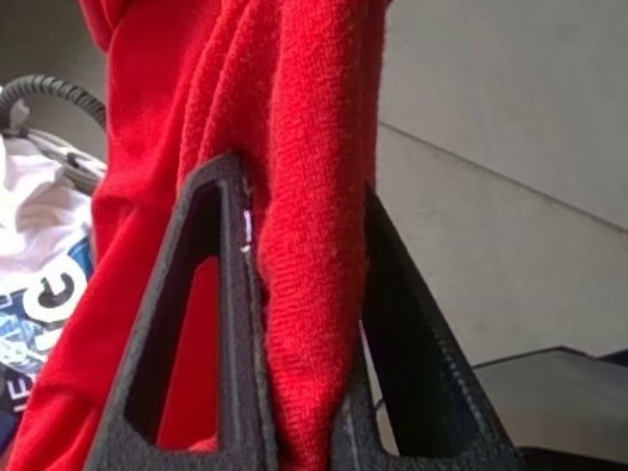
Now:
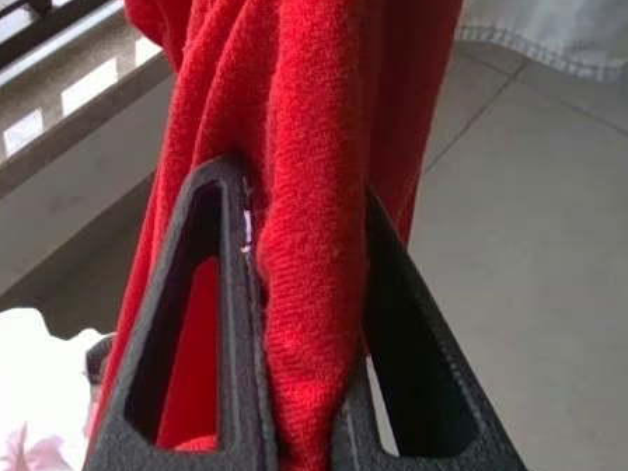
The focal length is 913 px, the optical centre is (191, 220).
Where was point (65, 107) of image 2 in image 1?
out of view
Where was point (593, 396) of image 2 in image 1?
[511, 75]
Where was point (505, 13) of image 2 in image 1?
out of view
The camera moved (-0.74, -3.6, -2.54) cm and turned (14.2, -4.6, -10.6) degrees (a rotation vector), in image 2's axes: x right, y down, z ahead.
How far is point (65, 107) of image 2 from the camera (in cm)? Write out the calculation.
Same point in image 1: out of view, so can't triangulate
Estimated depth ~ 97.1 cm
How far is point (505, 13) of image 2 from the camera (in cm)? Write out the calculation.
Same point in image 1: out of view, so can't triangulate
Estimated depth ~ 84.9 cm
